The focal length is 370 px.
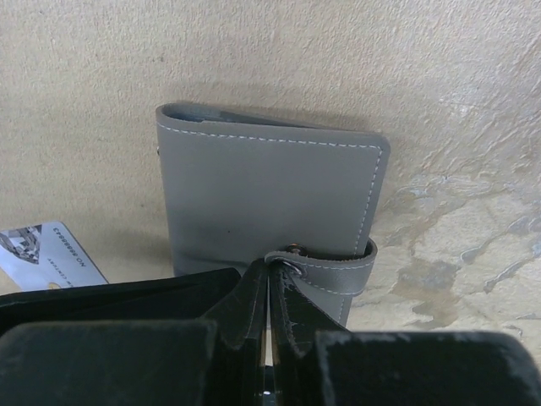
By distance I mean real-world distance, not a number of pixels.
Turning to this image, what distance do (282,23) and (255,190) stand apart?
0.053 meters

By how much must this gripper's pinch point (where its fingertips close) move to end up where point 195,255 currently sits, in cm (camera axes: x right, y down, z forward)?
(-3.0, -0.7, 0.3)

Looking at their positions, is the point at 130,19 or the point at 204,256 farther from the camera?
the point at 204,256

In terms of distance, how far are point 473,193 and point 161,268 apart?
0.139m

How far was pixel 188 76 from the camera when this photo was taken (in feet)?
0.400

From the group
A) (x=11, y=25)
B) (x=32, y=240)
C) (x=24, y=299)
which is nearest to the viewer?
(x=24, y=299)

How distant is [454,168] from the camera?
0.423 ft

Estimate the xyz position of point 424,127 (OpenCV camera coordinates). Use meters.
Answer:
(0.051, -0.025, 0.122)

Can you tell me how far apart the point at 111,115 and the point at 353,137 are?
0.087m

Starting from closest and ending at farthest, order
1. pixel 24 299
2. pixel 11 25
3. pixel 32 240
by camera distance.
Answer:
pixel 24 299 < pixel 11 25 < pixel 32 240

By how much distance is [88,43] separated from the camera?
0.120m

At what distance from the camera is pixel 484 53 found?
10.7 centimetres

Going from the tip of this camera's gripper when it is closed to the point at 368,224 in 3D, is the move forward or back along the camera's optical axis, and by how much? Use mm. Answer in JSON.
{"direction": "back", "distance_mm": 20}

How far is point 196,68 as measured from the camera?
0.394 ft

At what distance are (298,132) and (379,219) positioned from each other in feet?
0.181

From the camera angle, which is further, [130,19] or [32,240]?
[32,240]

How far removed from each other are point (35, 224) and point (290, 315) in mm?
143

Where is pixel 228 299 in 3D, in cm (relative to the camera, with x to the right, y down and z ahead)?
(-1.1, 2.6, 9.8)

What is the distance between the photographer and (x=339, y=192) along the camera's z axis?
0.401ft

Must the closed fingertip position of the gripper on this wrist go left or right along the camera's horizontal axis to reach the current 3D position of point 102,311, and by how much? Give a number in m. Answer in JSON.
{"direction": "left", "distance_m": 0.052}

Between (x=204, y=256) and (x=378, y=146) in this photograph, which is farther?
(x=204, y=256)

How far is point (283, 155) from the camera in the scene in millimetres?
117

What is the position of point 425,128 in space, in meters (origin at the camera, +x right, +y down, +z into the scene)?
(0.052, -0.025, 0.122)

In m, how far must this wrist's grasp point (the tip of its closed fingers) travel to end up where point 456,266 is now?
0.080

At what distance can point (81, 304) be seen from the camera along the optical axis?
0.110m

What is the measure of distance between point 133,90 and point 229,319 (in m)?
0.087

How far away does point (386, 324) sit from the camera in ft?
0.596
